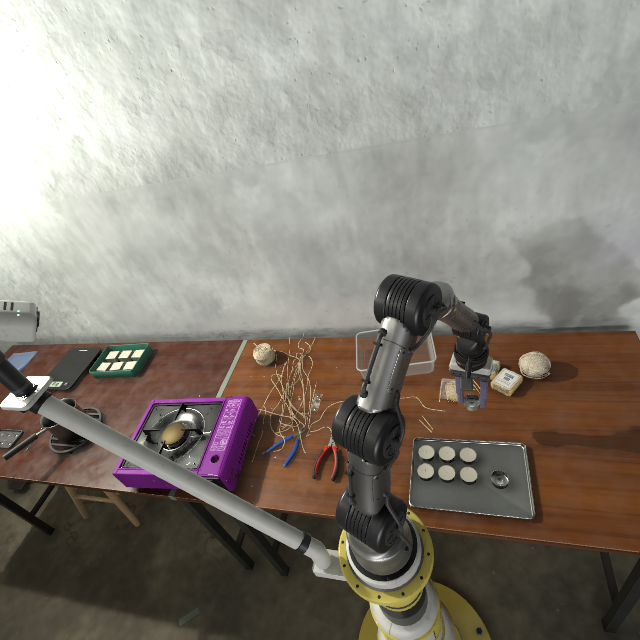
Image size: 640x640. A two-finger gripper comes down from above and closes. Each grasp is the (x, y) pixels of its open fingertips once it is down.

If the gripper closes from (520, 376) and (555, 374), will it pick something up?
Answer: No

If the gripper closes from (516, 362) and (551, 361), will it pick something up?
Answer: Yes

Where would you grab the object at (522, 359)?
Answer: [[516, 366], [553, 365]]

